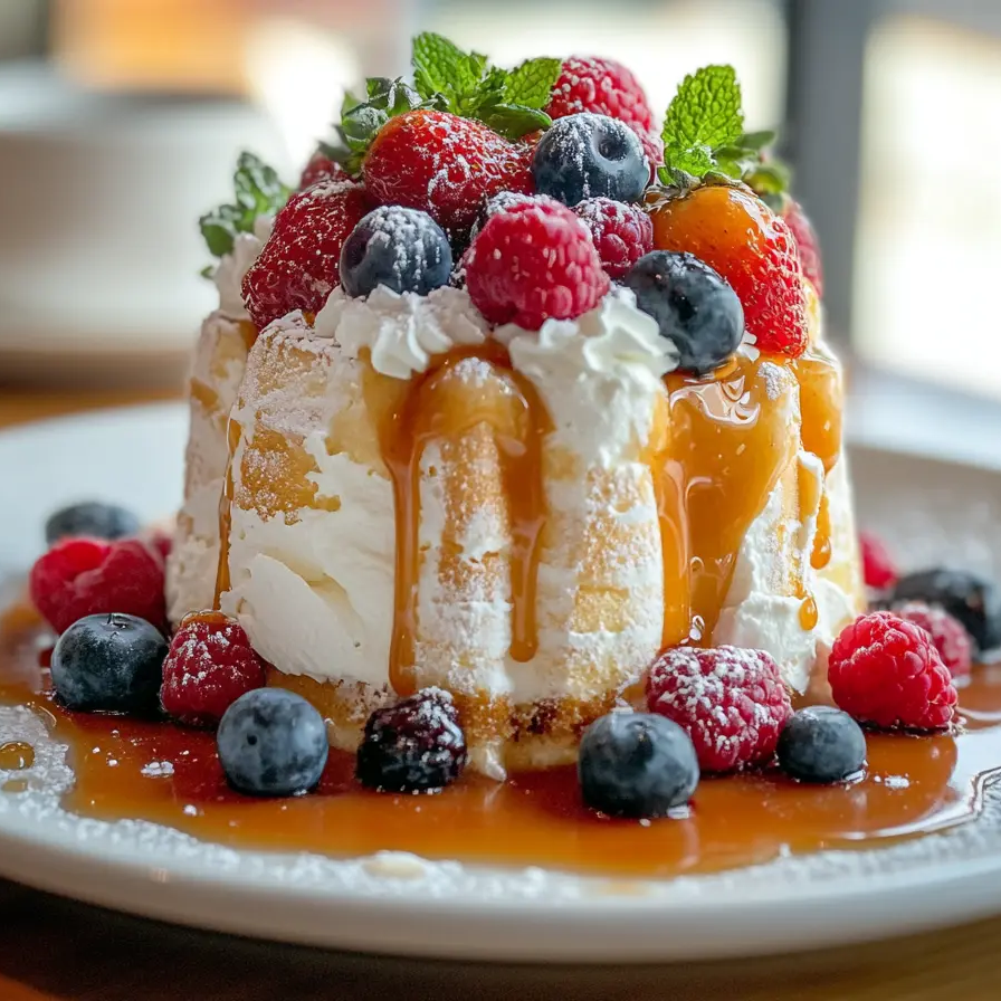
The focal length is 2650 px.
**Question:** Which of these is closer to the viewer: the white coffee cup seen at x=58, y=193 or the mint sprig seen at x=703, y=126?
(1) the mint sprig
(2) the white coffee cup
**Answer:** (1) the mint sprig

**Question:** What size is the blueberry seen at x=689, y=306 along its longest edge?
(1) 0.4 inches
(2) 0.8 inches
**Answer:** (2) 0.8 inches

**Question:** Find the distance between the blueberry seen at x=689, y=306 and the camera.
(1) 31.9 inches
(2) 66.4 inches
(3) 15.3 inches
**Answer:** (3) 15.3 inches

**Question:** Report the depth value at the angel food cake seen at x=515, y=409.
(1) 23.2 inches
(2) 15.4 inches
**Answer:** (2) 15.4 inches

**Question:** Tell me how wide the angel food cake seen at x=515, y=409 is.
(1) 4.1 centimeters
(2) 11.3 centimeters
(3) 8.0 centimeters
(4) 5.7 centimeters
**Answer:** (2) 11.3 centimeters

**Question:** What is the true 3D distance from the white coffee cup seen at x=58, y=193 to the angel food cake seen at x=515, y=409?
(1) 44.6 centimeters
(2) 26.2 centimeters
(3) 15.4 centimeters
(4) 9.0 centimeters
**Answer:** (2) 26.2 centimeters

